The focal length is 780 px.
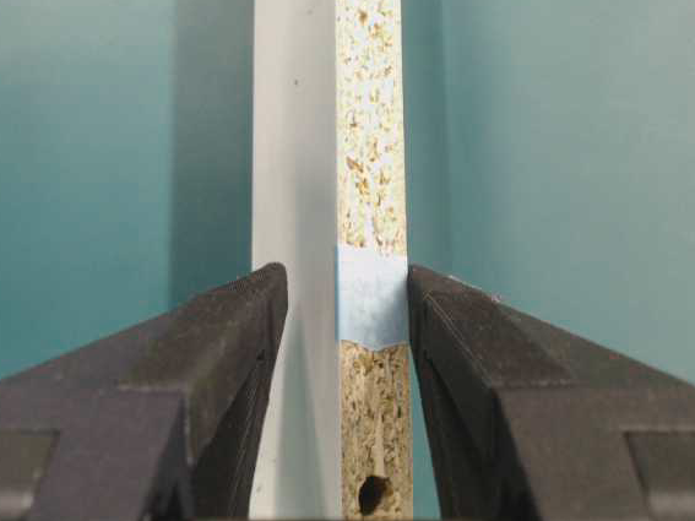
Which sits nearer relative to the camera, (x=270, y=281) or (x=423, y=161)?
(x=270, y=281)

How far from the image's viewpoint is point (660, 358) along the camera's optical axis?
19.9cm

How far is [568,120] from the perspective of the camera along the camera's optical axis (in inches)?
8.16

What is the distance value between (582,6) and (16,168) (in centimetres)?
15.5

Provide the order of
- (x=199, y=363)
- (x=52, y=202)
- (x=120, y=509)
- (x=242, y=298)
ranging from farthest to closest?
(x=52, y=202) → (x=242, y=298) → (x=199, y=363) → (x=120, y=509)

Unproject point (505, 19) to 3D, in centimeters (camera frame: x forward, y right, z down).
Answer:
(21.0, 4.2, -6.5)

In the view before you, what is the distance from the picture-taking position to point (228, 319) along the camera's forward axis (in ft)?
0.348

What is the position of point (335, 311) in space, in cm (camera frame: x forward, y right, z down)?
(13.7, -0.2, 0.9)

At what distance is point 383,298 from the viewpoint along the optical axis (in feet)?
0.462

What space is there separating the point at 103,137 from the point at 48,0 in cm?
4.1

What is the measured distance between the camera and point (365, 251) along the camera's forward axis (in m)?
0.141

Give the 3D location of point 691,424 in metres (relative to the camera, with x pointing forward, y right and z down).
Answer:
(0.075, 0.033, 0.016)

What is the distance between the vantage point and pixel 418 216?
0.657 ft

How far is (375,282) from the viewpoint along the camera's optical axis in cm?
14.1

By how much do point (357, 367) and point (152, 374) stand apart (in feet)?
0.187

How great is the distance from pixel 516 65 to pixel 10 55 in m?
0.133

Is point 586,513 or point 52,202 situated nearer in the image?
point 586,513

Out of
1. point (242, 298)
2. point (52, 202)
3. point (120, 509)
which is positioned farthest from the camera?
point (52, 202)

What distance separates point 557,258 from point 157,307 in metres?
0.102

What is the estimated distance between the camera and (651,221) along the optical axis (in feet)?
0.670

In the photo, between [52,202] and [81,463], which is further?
[52,202]

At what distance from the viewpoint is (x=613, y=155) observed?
0.677 ft

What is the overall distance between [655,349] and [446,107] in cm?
8.1
